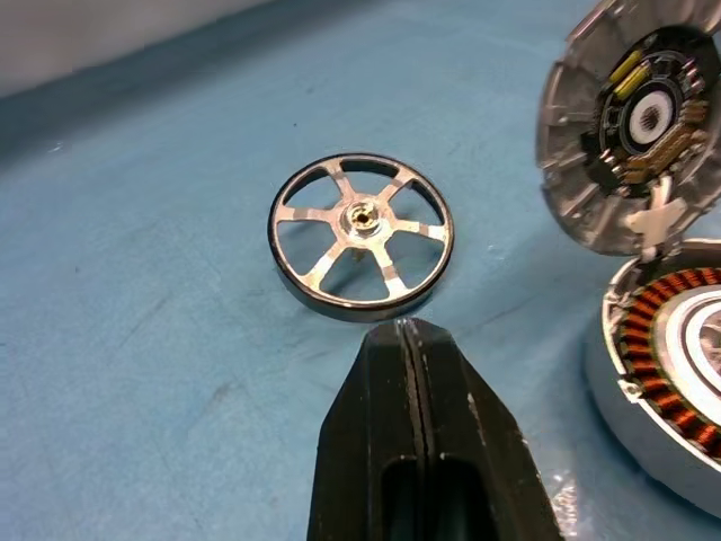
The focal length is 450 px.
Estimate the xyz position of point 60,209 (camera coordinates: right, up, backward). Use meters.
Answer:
(-0.198, 0.043, -0.289)

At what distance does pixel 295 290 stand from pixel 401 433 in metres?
0.132

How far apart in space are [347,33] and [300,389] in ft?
1.093

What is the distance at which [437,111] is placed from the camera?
29.4 centimetres

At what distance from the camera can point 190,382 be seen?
0.191m

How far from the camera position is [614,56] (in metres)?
0.128

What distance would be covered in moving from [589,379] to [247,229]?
18.3 centimetres

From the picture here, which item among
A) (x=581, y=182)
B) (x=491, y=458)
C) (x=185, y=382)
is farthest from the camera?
(x=185, y=382)

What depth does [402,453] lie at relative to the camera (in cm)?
6.2

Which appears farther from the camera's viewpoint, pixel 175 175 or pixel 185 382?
pixel 175 175

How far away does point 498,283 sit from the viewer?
0.201m

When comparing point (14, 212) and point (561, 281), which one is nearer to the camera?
point (561, 281)

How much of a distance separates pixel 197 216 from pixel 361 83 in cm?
16.1

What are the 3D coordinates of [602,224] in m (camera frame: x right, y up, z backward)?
(0.079, 0.016, -0.146)

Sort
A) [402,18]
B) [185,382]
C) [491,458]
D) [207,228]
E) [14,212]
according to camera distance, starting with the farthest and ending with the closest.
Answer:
1. [402,18]
2. [14,212]
3. [207,228]
4. [185,382]
5. [491,458]

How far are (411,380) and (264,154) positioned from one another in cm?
24.9

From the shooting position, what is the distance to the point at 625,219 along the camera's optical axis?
14.9cm

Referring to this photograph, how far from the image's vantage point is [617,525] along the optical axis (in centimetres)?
13.5

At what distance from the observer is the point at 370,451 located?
6.3cm

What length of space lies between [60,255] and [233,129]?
141 mm

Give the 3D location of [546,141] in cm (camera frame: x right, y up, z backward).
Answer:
(5.4, 3.9, -13.0)

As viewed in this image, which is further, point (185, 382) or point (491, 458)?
point (185, 382)

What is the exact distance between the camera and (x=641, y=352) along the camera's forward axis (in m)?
0.137
